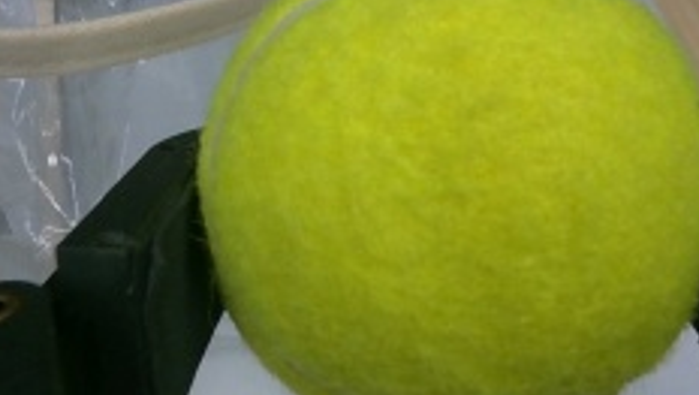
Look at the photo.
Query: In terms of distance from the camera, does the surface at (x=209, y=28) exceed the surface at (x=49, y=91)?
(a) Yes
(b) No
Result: b
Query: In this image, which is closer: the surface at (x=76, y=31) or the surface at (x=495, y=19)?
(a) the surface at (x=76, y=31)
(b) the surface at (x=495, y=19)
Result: b
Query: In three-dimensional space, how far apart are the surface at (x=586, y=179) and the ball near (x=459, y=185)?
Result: 1.2 centimeters
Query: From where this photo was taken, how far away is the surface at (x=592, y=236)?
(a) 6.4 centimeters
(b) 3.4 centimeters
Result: a
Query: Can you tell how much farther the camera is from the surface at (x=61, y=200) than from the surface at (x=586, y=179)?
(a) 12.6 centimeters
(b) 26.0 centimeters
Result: b
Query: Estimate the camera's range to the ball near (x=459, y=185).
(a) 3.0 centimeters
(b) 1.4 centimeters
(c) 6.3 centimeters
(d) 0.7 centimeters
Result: c
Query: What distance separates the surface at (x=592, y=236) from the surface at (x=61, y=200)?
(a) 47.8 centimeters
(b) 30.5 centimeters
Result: b
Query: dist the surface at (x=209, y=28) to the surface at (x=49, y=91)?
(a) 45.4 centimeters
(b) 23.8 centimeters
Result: b
